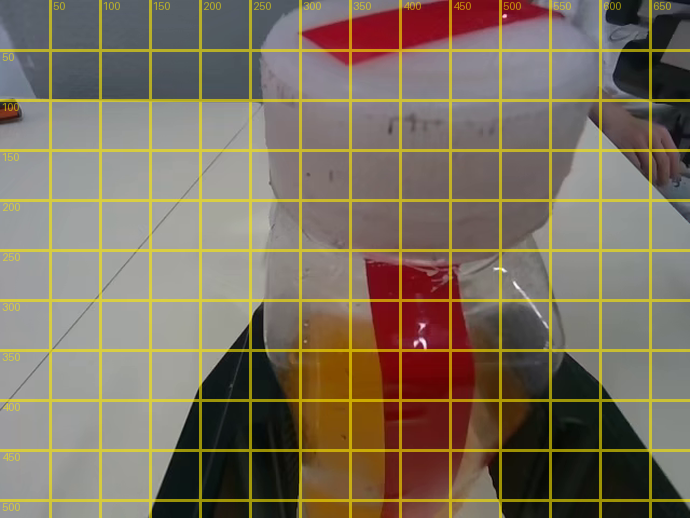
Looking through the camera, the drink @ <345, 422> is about 61 mm away.
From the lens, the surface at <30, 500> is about 161 mm away.
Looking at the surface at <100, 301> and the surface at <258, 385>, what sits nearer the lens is the surface at <258, 385>.
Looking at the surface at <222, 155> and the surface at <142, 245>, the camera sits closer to the surface at <142, 245>.
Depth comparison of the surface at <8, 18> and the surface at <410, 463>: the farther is the surface at <8, 18>.
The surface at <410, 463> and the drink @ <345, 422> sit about 13 mm from each other.
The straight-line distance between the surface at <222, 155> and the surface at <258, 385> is 406 mm.
